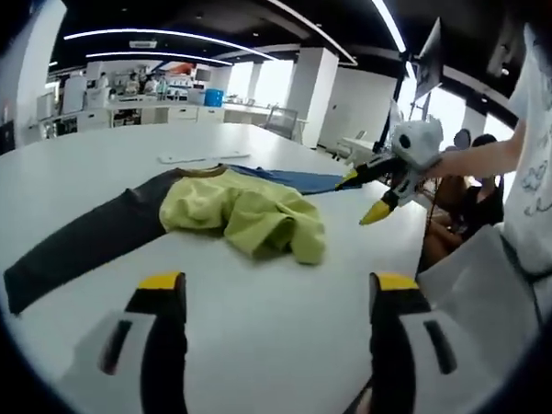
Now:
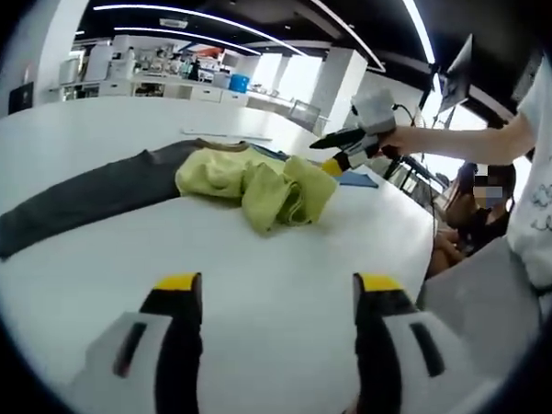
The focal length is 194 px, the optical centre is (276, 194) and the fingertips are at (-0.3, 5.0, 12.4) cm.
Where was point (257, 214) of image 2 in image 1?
[244, 242]
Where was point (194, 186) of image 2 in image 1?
[178, 221]
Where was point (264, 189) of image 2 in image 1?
[248, 215]
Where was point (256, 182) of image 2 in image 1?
[238, 209]
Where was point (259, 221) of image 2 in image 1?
[247, 249]
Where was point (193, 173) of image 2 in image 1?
[174, 209]
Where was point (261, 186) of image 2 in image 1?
[244, 212]
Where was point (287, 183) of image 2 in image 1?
[271, 204]
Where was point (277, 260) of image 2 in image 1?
[269, 285]
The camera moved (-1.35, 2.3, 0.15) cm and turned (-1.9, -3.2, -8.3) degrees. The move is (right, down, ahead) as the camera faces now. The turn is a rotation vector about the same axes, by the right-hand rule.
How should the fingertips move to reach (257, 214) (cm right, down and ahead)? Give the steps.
Match in image 1: (244, 242)
Lens distortion: too large to triangulate
Depth ≈ 25.3 cm
Right of the camera = (x − centre x) × depth ÷ focal length = (257 − 276) × 25.3 ÷ 194 = -2.5 cm
Down from the camera = (y − centre y) × depth ÷ focal length = (214 − 194) × 25.3 ÷ 194 = 2.6 cm
From the fingertips = (right, down, depth) − fingertips = (-2.5, 2.6, 25.3) − (-0.3, 5.0, 12.4) = (-2.2, -2.4, 12.9) cm
Would closing now pinch that exact spot? no
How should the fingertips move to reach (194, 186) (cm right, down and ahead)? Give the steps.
Match in image 1: (178, 221)
Lens distortion: too large to triangulate
Depth ≈ 25.4 cm
Right of the camera ≈ -11.5 cm
Down from the camera ≈ -1.2 cm
From the fingertips = (right, down, depth) − fingertips = (-11.5, -1.2, 25.4) − (-0.3, 5.0, 12.4) = (-11.2, -6.2, 13.0) cm
Would closing now pinch that exact spot? no
